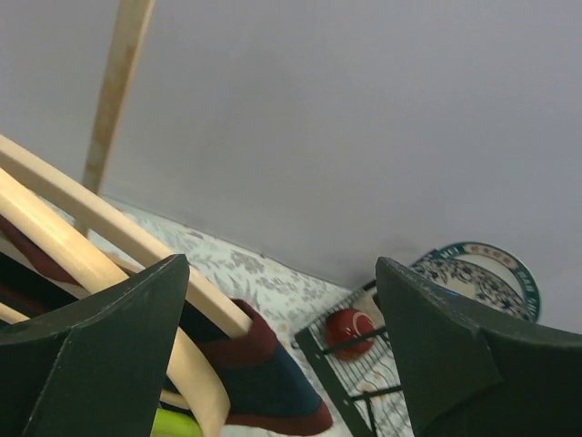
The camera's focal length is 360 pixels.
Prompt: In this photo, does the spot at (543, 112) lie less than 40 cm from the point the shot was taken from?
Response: no

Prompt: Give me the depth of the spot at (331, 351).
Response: about 66 cm

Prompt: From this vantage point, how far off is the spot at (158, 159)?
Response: about 63 cm

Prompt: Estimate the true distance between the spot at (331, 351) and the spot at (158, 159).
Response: about 47 cm

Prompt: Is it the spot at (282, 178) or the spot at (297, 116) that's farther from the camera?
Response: the spot at (282, 178)

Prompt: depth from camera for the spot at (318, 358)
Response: about 68 cm

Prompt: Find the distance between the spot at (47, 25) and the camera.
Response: about 46 cm

